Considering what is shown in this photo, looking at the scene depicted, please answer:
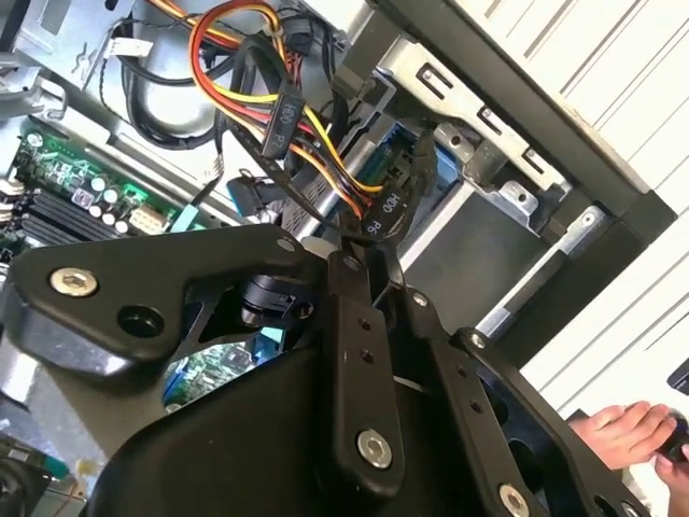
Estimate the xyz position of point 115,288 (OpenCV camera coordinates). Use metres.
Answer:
(-0.039, 0.005, 0.072)

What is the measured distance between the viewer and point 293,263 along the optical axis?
0.362ft

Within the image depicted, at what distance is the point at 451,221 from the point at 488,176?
0.11 meters

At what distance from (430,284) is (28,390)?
8.49 inches

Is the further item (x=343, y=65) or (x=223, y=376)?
(x=223, y=376)

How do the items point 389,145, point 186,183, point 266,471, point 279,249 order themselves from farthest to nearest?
point 186,183
point 389,145
point 279,249
point 266,471

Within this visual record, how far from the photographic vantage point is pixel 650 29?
0.957 ft

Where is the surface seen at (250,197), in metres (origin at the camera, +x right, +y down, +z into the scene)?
(-0.053, -0.034, 0.243)

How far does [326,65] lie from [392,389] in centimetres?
21.8

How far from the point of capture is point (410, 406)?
0.280ft

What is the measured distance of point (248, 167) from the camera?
0.951 ft

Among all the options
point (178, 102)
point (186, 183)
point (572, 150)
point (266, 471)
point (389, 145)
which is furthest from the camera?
point (186, 183)

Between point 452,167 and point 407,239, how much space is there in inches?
1.40

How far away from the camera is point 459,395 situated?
0.271 feet

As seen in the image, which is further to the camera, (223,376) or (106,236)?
(223,376)

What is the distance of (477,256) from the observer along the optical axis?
0.22 meters

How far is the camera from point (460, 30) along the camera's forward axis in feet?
0.40

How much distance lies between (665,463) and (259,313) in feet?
2.55

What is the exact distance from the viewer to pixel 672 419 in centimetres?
61.1

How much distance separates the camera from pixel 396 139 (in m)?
0.16

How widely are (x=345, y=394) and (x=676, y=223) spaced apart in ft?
1.35

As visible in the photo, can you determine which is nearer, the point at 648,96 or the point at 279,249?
the point at 279,249

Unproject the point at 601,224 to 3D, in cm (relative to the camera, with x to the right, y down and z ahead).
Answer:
(9.6, -1.2, 15.8)
